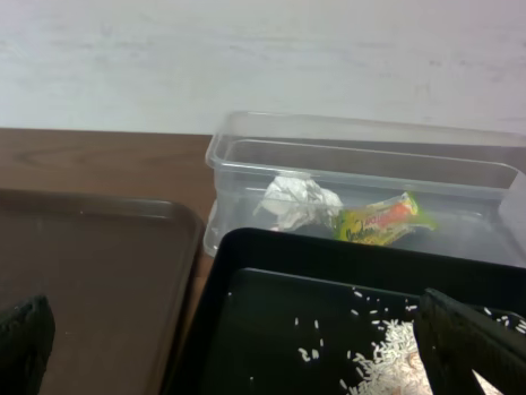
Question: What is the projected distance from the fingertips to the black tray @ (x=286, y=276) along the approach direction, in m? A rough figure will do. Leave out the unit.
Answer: 0.20

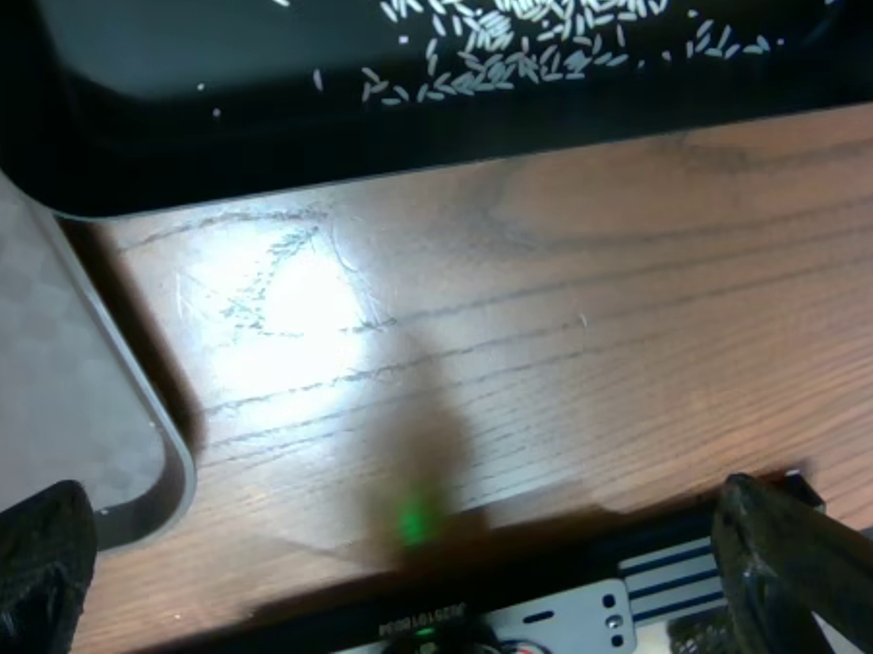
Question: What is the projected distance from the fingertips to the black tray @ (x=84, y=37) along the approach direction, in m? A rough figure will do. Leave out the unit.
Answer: 0.13

